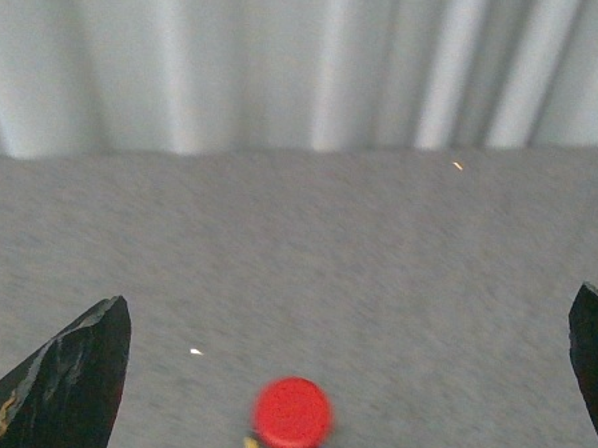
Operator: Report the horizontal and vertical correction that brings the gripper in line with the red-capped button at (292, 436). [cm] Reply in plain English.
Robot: Just 1.0 cm to the left and 15.3 cm down.
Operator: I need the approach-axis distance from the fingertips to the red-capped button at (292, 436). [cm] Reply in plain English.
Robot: Looks like 7.9 cm.
